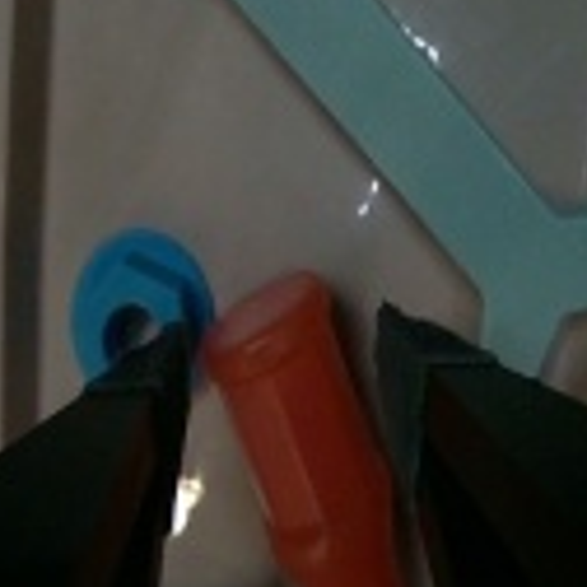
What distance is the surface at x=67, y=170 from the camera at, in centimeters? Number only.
17.6
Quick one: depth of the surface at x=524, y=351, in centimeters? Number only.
16.8
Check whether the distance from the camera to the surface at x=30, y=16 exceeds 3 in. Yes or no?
Yes
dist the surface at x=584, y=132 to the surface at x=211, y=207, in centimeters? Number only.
9.0
